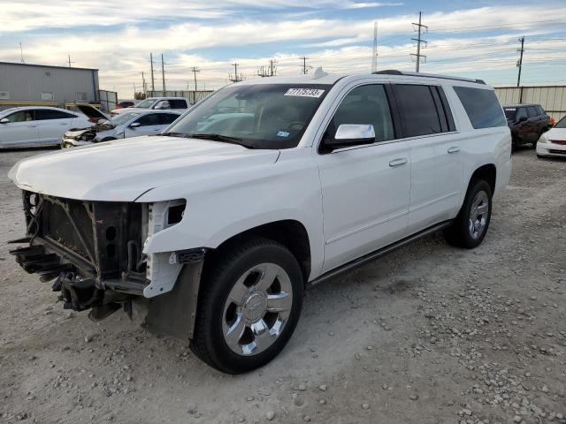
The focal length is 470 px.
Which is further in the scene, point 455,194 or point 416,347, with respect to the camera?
point 455,194

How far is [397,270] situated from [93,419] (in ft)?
10.6

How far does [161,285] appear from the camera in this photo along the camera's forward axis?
254 cm

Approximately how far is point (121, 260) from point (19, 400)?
109cm

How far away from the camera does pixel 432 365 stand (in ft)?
10.3

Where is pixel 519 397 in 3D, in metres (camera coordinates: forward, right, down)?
(2.81, 1.42, 1.11)

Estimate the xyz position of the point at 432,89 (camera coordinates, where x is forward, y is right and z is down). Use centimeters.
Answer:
(476, 152, -124)

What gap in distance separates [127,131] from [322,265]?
10.9m

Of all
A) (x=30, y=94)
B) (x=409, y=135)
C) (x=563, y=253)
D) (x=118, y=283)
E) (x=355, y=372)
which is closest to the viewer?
(x=118, y=283)

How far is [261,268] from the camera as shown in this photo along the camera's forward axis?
295 centimetres

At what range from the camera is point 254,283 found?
296 cm

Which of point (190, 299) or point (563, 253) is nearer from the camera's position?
point (190, 299)

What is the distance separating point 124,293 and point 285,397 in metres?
1.14

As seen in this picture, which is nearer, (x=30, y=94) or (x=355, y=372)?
(x=355, y=372)

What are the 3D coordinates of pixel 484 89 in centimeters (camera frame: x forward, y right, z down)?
(571, 245, -149)

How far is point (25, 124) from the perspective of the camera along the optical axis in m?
15.7

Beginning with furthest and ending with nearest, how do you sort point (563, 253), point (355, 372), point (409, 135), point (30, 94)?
point (30, 94)
point (563, 253)
point (409, 135)
point (355, 372)

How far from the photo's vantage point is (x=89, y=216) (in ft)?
8.76

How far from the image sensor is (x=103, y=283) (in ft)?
8.49

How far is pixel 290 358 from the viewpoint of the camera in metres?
3.25

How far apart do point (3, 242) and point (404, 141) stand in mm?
4746

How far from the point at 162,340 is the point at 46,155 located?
5.26 ft

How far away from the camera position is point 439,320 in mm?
3795
